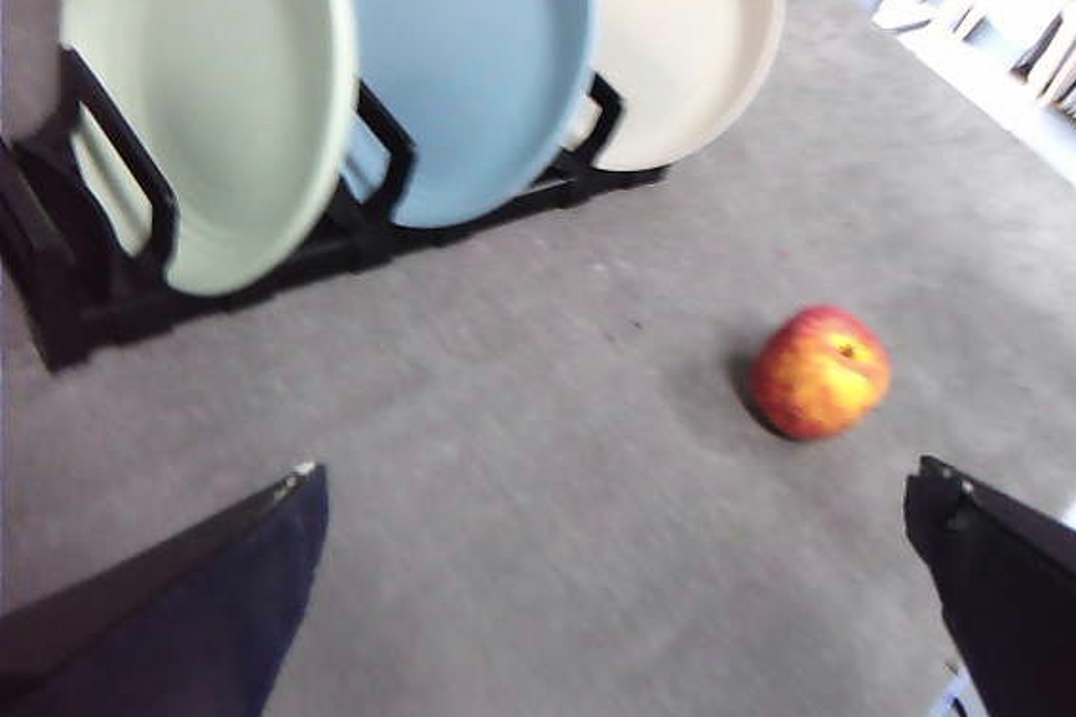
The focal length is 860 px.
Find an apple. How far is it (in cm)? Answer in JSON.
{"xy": [824, 373], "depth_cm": 47.2}
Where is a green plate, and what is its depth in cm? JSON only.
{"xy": [208, 56], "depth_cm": 40.4}
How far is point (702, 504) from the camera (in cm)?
45.7
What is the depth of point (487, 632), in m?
0.37
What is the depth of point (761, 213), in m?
0.66
